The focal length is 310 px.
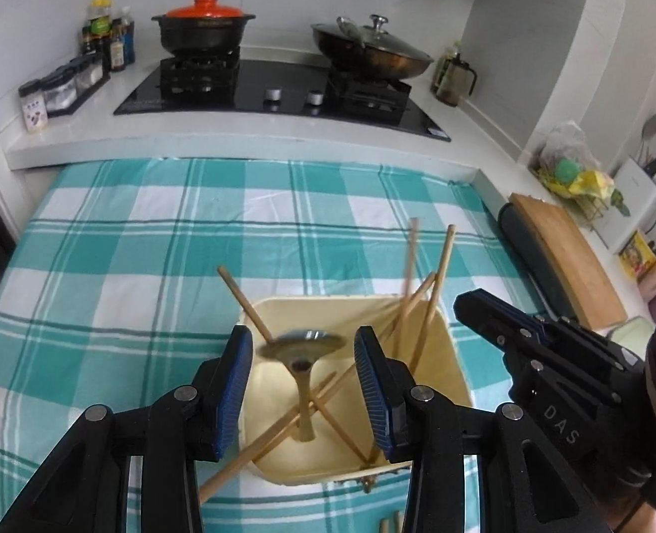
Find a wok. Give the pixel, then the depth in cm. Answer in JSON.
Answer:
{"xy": [371, 52], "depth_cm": 54.2}

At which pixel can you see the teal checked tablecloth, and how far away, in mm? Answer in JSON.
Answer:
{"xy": [128, 275], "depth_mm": 321}

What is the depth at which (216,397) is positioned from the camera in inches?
2.90

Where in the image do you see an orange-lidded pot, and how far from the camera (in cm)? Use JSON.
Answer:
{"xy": [204, 27], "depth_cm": 46.7}

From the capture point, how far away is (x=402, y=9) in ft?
2.45

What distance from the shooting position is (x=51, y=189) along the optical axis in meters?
0.37

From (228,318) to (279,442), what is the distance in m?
0.15

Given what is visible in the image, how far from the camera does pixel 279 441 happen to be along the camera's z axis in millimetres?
248

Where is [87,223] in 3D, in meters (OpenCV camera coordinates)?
(-0.348, -0.060, 0.348)

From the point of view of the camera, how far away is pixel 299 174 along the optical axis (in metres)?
0.51

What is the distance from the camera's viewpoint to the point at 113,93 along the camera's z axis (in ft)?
1.67

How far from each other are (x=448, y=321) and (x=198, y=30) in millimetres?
720

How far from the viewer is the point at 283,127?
514 millimetres

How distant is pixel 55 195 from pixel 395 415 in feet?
1.89

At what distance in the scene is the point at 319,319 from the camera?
0.23m

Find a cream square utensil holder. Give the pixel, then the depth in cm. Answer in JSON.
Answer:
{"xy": [446, 360], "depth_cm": 22.2}

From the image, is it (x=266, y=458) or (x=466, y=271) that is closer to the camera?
(x=266, y=458)

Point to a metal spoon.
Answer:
(301, 350)

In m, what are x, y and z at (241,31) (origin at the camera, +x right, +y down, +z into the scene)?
(-0.190, -0.551, 0.549)

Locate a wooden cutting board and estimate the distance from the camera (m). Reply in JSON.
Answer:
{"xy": [564, 255], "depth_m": 0.443}

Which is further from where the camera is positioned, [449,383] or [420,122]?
[420,122]

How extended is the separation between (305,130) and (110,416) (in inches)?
21.45

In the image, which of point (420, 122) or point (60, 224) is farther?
point (420, 122)
